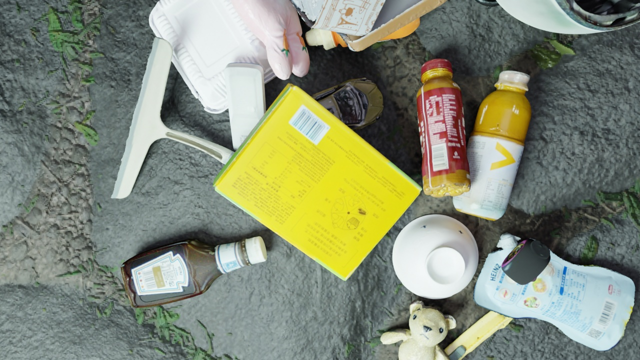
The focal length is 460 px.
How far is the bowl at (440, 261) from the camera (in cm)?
60.6
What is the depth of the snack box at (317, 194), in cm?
58.0
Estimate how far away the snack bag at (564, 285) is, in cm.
61.3
